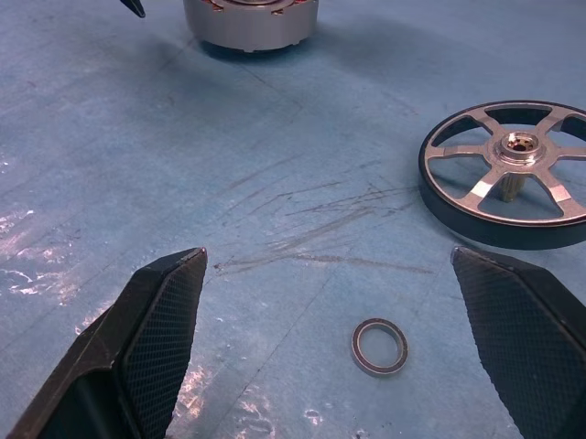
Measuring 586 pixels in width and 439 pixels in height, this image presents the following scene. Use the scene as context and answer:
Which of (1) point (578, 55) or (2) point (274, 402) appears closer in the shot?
(2) point (274, 402)

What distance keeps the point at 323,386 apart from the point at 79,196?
5.56 inches

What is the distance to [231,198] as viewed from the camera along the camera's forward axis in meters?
0.177

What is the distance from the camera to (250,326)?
13.8cm

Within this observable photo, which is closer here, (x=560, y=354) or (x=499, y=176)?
(x=560, y=354)

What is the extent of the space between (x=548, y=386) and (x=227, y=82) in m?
0.224

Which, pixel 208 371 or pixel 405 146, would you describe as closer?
pixel 208 371

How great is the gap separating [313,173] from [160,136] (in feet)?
0.288

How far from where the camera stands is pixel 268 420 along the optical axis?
0.119 m

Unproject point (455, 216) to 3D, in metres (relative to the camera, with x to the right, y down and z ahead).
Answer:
(0.074, -0.002, 0.160)

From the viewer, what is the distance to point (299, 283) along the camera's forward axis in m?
0.152

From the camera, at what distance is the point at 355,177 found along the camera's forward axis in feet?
0.625

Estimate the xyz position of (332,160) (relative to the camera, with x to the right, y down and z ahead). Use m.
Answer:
(0.024, -0.033, 0.197)

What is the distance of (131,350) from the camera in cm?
6.1

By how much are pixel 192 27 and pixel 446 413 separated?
26.9 centimetres

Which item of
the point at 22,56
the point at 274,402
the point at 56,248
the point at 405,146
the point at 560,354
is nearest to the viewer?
the point at 560,354

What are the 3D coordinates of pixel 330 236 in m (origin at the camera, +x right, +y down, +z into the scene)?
(0.019, 0.007, 0.167)

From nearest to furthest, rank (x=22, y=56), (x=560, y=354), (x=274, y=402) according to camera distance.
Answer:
1. (x=560, y=354)
2. (x=274, y=402)
3. (x=22, y=56)

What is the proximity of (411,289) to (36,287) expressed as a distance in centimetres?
15.4

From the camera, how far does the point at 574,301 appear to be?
6.7 centimetres

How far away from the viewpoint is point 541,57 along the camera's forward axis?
269 mm

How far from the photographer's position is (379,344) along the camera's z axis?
13.7 cm

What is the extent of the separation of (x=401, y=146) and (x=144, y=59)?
7.15 inches
